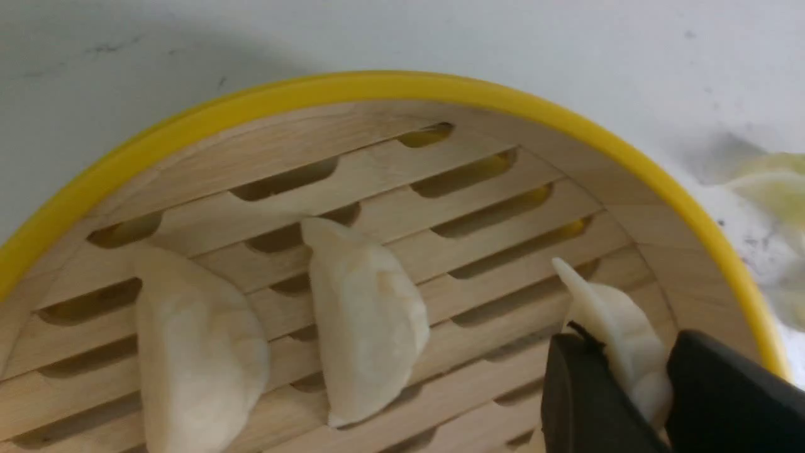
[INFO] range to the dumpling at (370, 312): 14.1cm
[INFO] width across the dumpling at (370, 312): 3.0cm
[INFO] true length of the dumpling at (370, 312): 4.6cm
